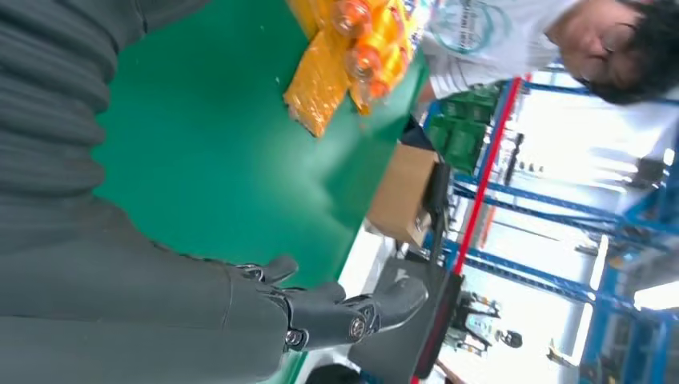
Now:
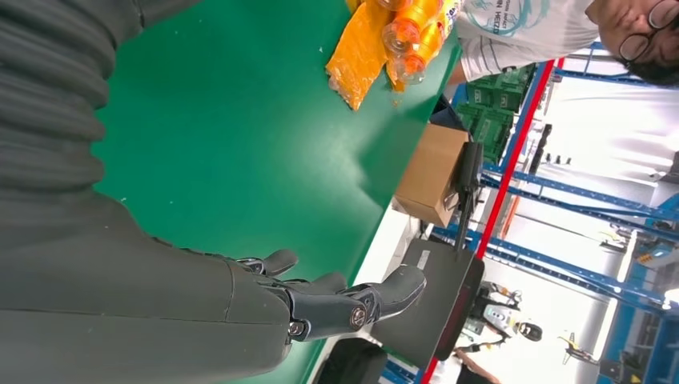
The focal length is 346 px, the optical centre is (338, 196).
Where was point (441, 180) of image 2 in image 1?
[412, 200]
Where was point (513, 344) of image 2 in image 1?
[495, 352]
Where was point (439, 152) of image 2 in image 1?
[410, 172]
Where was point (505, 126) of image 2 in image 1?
[478, 139]
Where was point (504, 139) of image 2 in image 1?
[477, 151]
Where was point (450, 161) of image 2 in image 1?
[420, 181]
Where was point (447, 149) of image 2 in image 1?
[418, 169]
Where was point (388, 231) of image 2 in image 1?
[361, 253]
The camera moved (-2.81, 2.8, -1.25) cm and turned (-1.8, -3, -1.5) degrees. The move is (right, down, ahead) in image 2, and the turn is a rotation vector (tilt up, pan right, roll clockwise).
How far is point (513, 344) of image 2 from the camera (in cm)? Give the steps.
In image 1: (495, 352)
Lens distortion: small
With the camera's turn undone = (495, 352) rotated by (1.8, 3, 1.5) degrees = (511, 347)
Disparity in y = 347 - 344 = 3 px, too small to triangulate
Depth by eye ~ 355.6 cm
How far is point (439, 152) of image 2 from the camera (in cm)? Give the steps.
In image 1: (410, 172)
Lens distortion: small
With the camera's turn undone = (410, 172) rotated by (1.8, 3, 1.5) degrees = (430, 163)
Disparity in y = 163 - 152 = 11 px
Pixels from centre = 163 - 196 = -33 px
Depth = (focal length * move down - pixels from centre * move ahead) / disparity = (346 * 2.8 - (-33) * (-1.25)) / 11 = (968.8 - 41.25) / 11 = 927.55 / 11 = 84.3 cm
